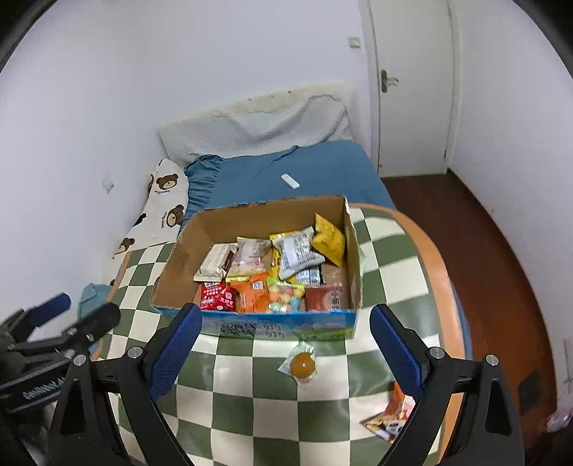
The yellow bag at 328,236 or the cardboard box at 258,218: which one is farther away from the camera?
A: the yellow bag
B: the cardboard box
B
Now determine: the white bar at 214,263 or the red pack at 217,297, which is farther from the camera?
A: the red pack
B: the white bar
B
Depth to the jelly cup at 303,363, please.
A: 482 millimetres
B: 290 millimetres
B
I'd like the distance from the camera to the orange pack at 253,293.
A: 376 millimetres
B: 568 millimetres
A
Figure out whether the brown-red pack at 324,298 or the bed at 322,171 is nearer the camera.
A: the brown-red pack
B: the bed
A
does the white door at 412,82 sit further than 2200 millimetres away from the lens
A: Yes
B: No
B
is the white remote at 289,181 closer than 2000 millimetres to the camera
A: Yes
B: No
A
